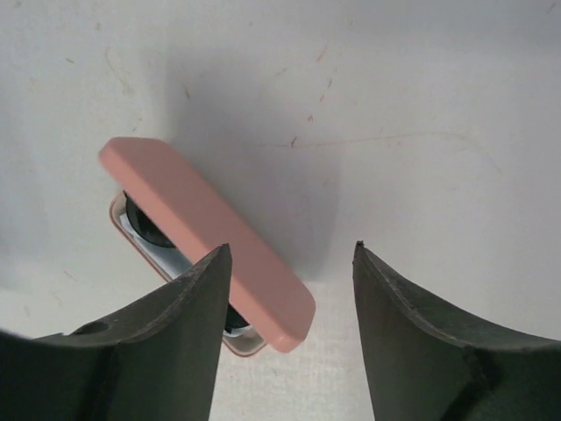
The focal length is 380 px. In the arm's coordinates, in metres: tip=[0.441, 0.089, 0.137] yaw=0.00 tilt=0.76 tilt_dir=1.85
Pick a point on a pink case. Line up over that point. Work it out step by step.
Pink case: pixel (166, 188)
Spot straight below the gripper: (336, 205)
Gap right in the image ≈ -0.089 m
Gap up in the image ≈ 0.017 m
Image right, in the arm's axes = (cos(yaw), sin(yaw)) = (cos(0.00), sin(0.00)) = (1.000, 0.000)
Image up, in the arm's axes = (-sin(yaw), cos(yaw)) = (0.000, 1.000)
Move = gap right × image right + gap up × image up = -0.089 × (1.000, 0.000) + 0.017 × (0.000, 1.000) = (-0.089, 0.017) m
Goal = tip + move = (0.441, 0.089) + (-0.089, 0.017) = (0.352, 0.106) m
Length of the move = √((-0.089)² + 0.017²) = 0.091 m
Lined up already (within 0.02 m)? 0.091 ≥ 0.02, so no
